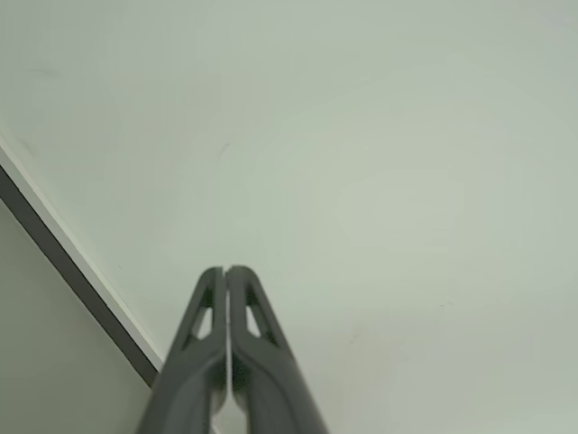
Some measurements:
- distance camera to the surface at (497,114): 64 centimetres
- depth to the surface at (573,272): 76 centimetres
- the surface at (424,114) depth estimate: 64 centimetres
